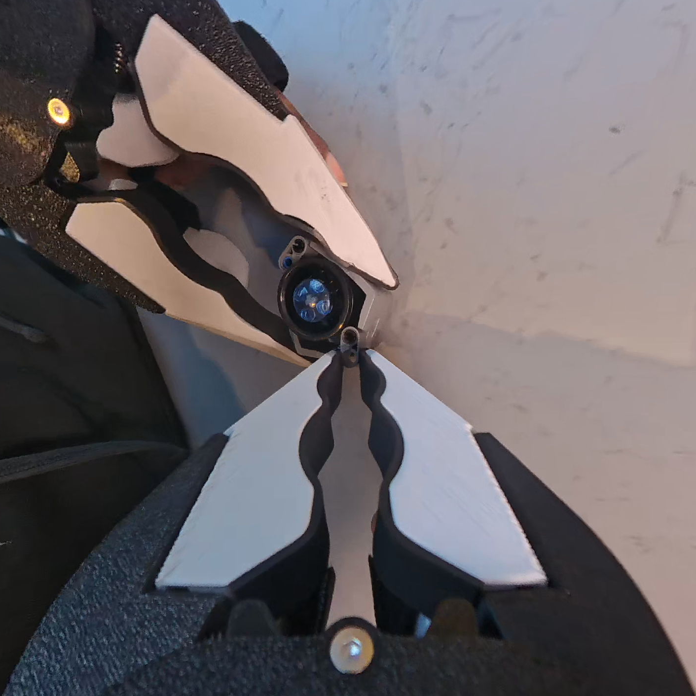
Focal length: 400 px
Which has more distance from the camera: pixel 152,574 or pixel 110,73? -> Pixel 110,73
Which of these two is further from the camera: pixel 42,101, pixel 378,75? -> Pixel 378,75
Which of the small black lug seen at 349,337 and pixel 451,543 is at the greater distance from the camera? -> The small black lug seen at 349,337
